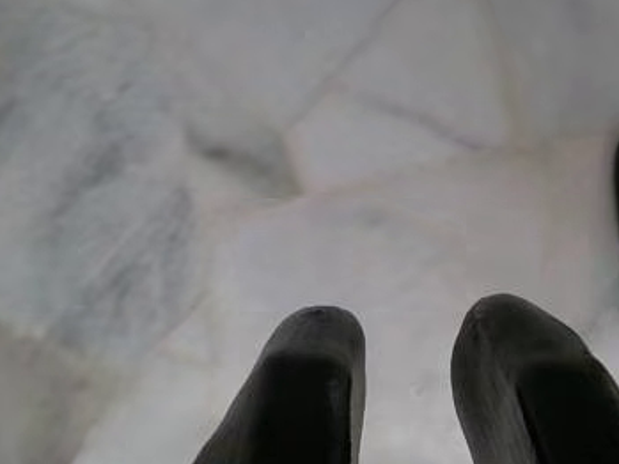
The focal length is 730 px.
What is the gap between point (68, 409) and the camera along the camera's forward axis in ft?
2.318

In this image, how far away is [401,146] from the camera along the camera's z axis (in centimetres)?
60.3

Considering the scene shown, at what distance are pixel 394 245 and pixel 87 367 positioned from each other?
0.318m

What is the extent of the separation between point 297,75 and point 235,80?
5.4 centimetres

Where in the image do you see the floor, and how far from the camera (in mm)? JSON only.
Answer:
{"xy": [52, 124], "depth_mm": 675}

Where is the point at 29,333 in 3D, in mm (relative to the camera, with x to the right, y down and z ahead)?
(-270, 99, 708)

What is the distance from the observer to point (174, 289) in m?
0.663

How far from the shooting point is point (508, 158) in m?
0.586

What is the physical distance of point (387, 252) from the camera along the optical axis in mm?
612

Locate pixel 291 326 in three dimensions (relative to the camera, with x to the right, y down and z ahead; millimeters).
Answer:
(-2, 12, 92)

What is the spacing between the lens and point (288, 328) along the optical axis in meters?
0.092

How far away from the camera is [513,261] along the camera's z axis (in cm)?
58.9

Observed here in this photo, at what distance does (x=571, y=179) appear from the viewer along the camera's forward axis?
1.886ft

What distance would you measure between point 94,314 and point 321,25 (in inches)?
13.19

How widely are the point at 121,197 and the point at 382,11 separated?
281 millimetres
